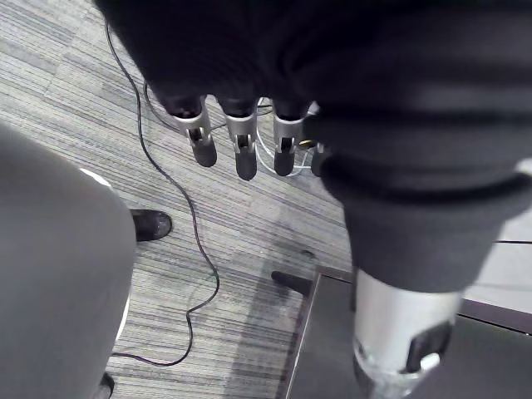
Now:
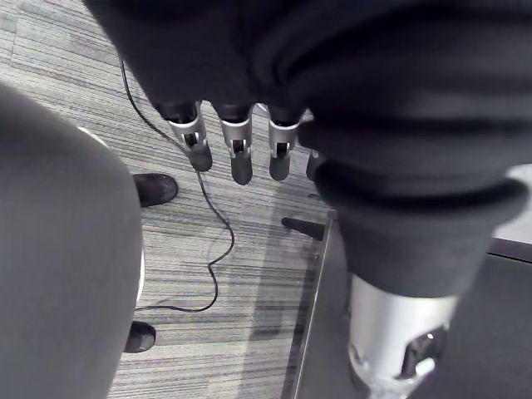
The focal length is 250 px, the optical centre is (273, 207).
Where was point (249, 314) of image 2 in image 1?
[223, 378]
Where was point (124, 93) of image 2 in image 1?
[138, 136]
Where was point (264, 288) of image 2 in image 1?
[244, 348]
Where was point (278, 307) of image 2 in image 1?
[256, 373]
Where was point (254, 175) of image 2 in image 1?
[250, 225]
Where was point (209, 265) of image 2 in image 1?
[188, 313]
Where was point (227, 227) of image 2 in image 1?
[214, 273]
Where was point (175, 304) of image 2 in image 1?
[142, 354]
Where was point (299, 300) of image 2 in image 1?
[281, 368]
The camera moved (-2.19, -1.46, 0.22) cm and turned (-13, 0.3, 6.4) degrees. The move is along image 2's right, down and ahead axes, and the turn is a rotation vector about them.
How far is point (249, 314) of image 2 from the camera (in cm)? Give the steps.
Same point in image 1: (223, 378)
Lens distortion: small
Corrected for the turn = (223, 378) rotated by (13, -0.3, -6.4) degrees = (242, 309)
Shift in x = 242 - 249 = -7 px, too small to triangulate
Depth ≈ 69.6 cm
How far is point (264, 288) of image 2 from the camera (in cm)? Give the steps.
Same point in image 1: (244, 348)
Lens distortion: small
Corrected for the turn = (244, 348) rotated by (13, -0.3, -6.4) degrees = (257, 283)
Shift in x = 257 - 264 = -7 px, too small to triangulate
Depth ≈ 70.3 cm
